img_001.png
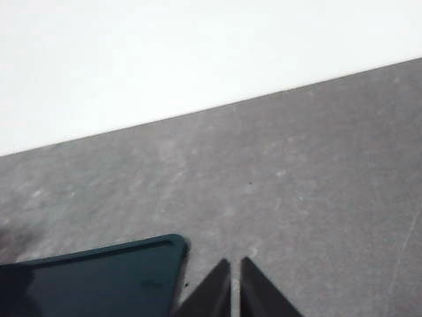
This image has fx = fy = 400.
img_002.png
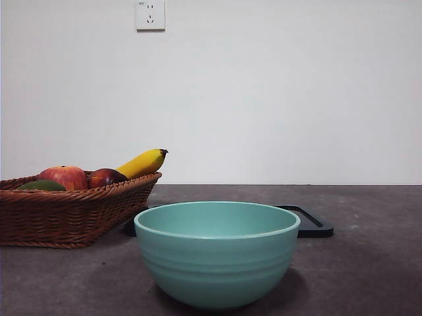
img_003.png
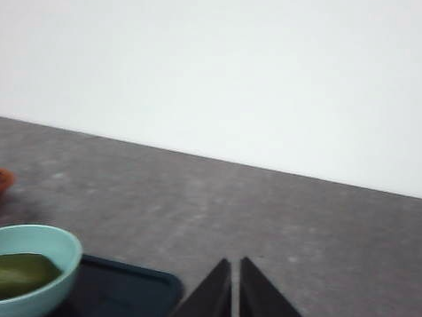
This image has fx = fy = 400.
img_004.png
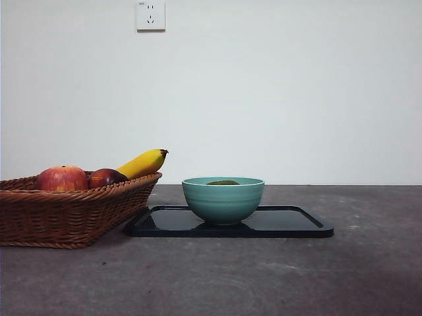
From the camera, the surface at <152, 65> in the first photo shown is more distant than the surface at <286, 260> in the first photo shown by 36.2 cm.
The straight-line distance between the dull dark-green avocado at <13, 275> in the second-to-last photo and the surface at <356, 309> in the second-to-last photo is 34.5 cm.
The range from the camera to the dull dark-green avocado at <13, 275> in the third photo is 36.7 cm.
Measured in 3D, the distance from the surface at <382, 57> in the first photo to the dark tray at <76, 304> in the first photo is 59.7 cm.
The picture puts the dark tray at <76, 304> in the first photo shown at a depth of 41.0 cm.
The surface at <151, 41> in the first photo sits 71.2 cm from the camera.
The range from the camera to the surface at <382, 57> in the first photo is 67.5 cm.
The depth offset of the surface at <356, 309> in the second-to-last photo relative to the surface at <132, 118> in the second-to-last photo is -39.6 cm.
